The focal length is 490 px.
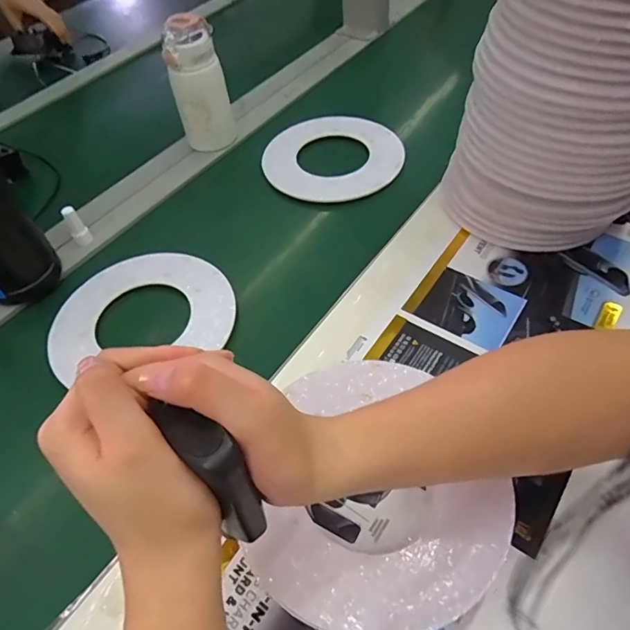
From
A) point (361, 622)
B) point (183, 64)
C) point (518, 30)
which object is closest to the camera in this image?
point (361, 622)

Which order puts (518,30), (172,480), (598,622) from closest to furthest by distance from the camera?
(172,480), (598,622), (518,30)

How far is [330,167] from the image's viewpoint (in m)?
0.666

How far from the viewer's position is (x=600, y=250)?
537 millimetres

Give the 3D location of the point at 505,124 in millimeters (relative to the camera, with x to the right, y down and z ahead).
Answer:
(173, -173, 442)

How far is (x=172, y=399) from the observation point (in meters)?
0.209

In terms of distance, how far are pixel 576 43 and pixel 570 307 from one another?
0.783 ft

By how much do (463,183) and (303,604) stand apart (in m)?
0.432

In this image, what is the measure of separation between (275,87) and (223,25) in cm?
46.1

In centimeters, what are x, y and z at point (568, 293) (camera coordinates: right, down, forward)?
(26.1, -2.2, 50.1)

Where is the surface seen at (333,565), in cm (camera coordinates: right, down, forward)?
(1.2, 16.5, 31.9)

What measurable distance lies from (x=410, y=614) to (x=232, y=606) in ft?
0.433

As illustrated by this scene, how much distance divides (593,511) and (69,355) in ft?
1.602

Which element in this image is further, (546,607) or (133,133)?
(133,133)

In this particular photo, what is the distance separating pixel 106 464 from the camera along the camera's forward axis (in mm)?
196

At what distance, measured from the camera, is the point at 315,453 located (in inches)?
9.15

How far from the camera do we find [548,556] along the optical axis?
14.11 inches

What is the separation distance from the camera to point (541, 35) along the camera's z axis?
0.385 m

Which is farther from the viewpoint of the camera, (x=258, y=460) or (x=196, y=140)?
(x=196, y=140)

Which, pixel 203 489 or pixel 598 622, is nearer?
pixel 203 489

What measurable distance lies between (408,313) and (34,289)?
424mm

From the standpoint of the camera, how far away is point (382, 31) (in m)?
0.926

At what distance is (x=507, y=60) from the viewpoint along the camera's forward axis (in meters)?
0.419
